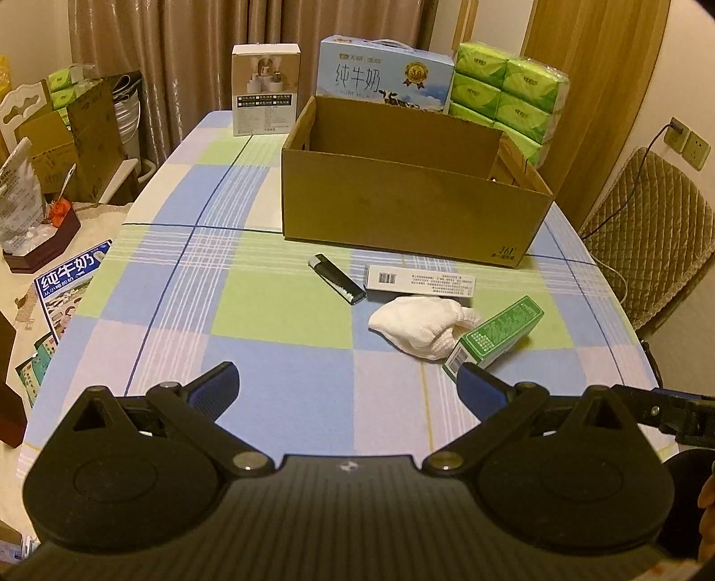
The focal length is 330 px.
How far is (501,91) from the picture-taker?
0.61 m

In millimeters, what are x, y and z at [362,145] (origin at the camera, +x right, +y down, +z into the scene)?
(23, -239, 540)

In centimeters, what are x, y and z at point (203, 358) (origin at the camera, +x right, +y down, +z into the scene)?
(-14.4, 7.3, 30.2)

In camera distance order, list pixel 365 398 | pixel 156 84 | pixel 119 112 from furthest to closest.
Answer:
pixel 156 84 → pixel 119 112 → pixel 365 398

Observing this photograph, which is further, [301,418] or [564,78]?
[564,78]

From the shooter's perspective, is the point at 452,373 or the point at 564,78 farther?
the point at 564,78

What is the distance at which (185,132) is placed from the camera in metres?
1.45

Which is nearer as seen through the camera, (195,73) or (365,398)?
(365,398)

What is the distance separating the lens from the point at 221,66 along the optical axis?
123.0 cm

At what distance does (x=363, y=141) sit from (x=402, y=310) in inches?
13.21

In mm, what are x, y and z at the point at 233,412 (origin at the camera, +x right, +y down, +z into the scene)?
(-103, 114, 270)

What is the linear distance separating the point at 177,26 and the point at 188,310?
1514 millimetres

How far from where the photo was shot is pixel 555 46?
55.7 cm

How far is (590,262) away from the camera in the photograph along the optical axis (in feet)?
1.61

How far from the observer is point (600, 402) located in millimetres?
71

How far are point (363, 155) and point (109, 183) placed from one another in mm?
1106

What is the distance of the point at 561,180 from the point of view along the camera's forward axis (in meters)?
0.88

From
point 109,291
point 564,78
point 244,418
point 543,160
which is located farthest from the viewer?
point 543,160

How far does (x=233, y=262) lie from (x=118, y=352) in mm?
179

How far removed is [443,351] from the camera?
1.027 feet

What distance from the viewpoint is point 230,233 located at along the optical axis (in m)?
0.43

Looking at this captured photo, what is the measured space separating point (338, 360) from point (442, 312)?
0.11 meters

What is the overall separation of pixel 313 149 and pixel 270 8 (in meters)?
1.12
